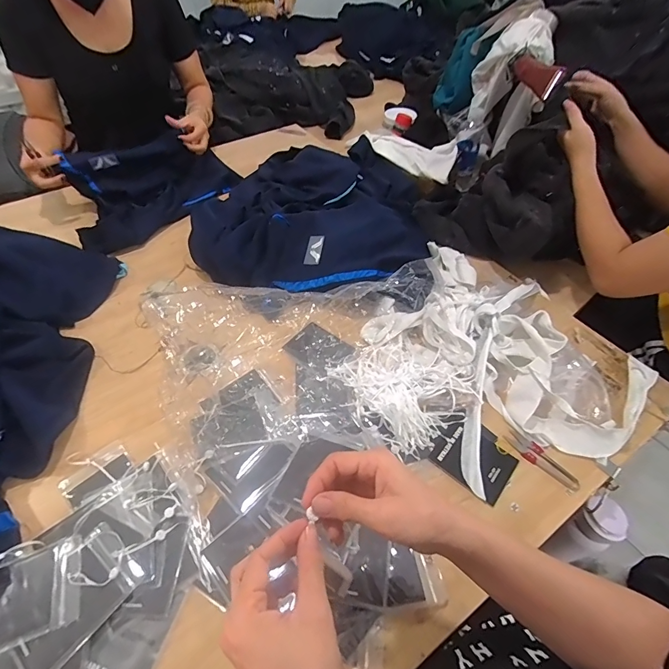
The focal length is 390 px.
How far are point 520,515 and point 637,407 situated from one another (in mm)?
242

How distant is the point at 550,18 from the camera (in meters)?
0.795

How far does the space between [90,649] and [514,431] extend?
22.25 inches

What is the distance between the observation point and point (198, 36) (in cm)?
149.5

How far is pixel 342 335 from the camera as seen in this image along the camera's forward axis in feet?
2.098

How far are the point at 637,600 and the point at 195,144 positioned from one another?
104.3cm

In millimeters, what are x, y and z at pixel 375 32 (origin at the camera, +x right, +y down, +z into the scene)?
(167, -1225, 1564)

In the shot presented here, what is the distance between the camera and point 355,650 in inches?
15.88

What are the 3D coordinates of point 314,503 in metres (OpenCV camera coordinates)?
(-0.015, 0.130, 0.297)

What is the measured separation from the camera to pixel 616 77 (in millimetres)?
779

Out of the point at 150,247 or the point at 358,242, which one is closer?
the point at 358,242

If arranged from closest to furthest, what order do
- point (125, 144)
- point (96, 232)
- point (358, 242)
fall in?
1. point (358, 242)
2. point (96, 232)
3. point (125, 144)

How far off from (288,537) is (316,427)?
0.265 m

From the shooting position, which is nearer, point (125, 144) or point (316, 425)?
point (316, 425)

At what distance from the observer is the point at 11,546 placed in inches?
18.16

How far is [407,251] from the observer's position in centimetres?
72.6

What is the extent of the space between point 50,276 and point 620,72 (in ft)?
3.804

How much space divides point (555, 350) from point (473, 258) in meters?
0.268

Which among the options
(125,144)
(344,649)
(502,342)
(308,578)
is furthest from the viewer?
(125,144)

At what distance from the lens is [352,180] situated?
0.816m

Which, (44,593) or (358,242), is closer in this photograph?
(44,593)

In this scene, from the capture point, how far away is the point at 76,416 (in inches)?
22.56

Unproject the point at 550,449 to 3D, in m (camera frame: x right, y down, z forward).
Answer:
(0.299, 0.158, 0.534)
